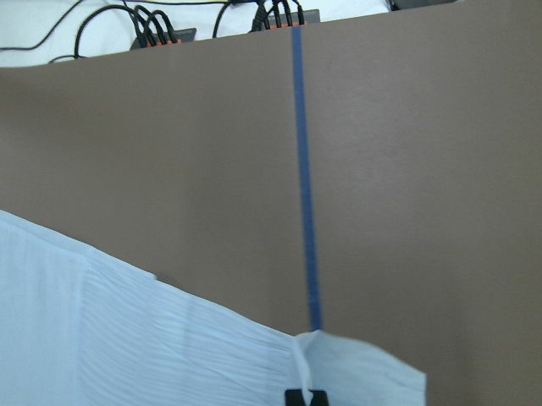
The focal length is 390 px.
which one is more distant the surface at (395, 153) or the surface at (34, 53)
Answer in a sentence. The surface at (34, 53) sits farther back.
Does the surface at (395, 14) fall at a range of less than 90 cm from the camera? yes
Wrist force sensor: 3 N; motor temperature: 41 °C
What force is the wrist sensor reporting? 3 N
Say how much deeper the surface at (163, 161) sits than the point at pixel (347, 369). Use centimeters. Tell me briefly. About 9.5 cm further away.
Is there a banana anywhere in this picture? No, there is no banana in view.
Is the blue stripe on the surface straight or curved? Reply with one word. Straight
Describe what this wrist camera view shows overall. A pale, lightly creased cloth lies across the lower left of a brownish-grey surface. A blue stripe runs down the surface towards the cloth. Dark cables and connectors can be seen beyond the far edge, and a small dark gripper tip shows at the bottom.
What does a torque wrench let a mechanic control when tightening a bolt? It lets the mechanic control how much turning force is applied to the bolt.
